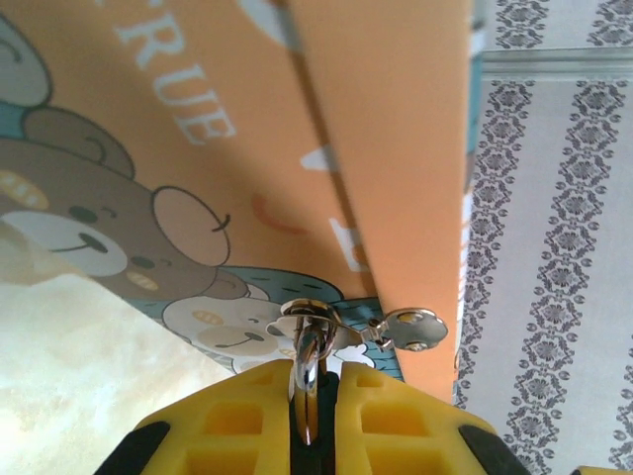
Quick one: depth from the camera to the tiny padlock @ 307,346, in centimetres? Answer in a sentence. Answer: Relative to the camera, the tiny padlock @ 307,346 sits at a depth of 6.9 centimetres.
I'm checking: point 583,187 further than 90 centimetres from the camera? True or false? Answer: False.
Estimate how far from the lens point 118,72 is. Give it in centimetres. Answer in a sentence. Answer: Point 118,72 lies at roughly 3.7 centimetres from the camera.
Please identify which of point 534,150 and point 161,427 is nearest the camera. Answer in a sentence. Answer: Between point 534,150 and point 161,427, the one more in the foreground is point 161,427.
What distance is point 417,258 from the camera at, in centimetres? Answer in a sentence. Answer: Point 417,258 lies at roughly 5.5 centimetres from the camera.
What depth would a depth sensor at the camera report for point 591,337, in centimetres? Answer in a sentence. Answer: As far as I can tell, point 591,337 is 58.6 centimetres from the camera.
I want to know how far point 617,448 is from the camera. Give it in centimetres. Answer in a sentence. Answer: The scene depth at point 617,448 is 55.1 centimetres.
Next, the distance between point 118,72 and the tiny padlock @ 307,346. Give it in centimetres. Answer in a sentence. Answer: The 3D distance between point 118,72 and the tiny padlock @ 307,346 comes to 5.1 centimetres.
